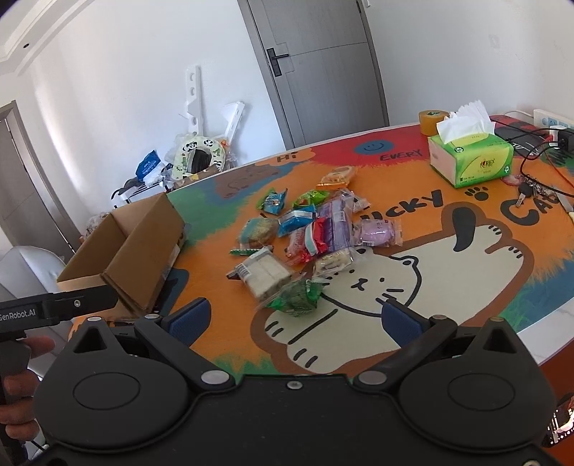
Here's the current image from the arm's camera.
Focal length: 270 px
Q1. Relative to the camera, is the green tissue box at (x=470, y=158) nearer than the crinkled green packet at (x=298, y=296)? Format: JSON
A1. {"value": false}

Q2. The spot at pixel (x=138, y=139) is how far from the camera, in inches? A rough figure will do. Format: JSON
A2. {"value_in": 75}

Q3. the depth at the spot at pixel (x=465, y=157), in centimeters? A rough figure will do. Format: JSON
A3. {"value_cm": 33}

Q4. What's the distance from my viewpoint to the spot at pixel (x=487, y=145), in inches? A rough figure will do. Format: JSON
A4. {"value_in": 13}

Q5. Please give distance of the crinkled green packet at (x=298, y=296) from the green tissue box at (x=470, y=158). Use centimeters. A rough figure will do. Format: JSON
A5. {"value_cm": 32}

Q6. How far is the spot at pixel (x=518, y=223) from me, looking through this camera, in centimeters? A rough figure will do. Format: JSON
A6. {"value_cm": 27}

